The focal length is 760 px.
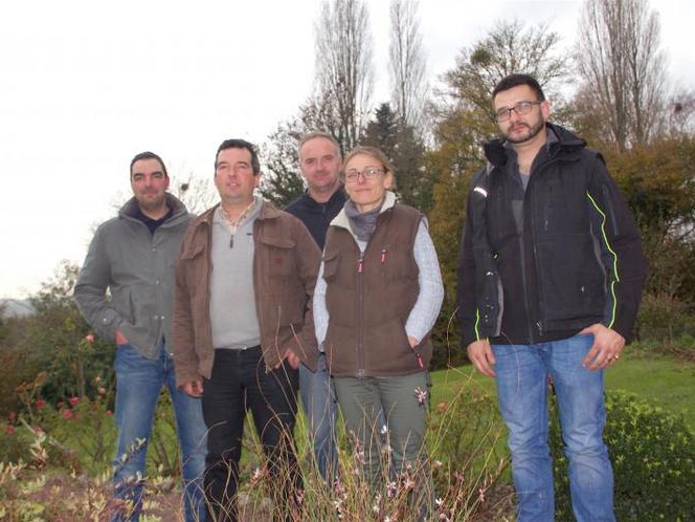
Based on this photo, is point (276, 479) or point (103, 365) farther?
point (103, 365)

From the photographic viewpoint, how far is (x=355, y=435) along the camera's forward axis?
11.1 feet

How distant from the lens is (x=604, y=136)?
28456mm

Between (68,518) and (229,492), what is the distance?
89cm

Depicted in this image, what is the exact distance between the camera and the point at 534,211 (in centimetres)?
351

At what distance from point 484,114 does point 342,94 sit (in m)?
5.25

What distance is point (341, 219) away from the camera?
3910 millimetres

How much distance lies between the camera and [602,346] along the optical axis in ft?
11.0

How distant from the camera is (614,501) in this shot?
3.85 meters

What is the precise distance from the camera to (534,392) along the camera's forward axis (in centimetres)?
357

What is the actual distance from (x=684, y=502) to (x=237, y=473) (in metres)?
2.30

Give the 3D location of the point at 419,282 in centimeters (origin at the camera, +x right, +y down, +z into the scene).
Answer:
(36, 11, 377)

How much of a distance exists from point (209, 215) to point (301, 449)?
1450 mm

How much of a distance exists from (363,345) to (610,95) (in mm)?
28307

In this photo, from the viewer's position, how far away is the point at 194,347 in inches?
166

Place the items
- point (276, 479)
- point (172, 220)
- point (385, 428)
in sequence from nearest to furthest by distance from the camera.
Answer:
point (385, 428) < point (276, 479) < point (172, 220)

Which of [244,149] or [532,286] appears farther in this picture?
[244,149]

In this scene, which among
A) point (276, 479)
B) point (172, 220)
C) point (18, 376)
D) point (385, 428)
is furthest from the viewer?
point (18, 376)

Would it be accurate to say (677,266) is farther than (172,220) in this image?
Yes

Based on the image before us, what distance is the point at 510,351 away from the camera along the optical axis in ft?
11.9

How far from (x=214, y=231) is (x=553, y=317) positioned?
6.16 feet

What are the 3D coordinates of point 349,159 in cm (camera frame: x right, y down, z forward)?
(1, -52, 392)

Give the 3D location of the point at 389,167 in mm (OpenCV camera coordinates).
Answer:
(221, -490, 3959)
